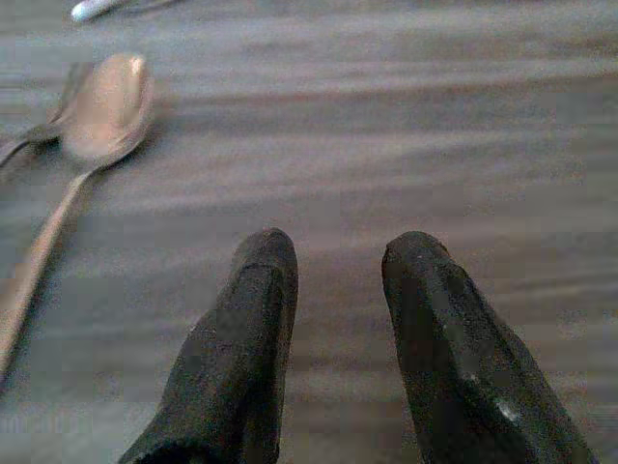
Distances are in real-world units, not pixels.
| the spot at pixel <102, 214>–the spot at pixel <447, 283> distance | 13 cm |
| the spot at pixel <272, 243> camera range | 9 cm |
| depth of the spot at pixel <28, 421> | 10 cm |
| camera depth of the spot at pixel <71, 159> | 17 cm |
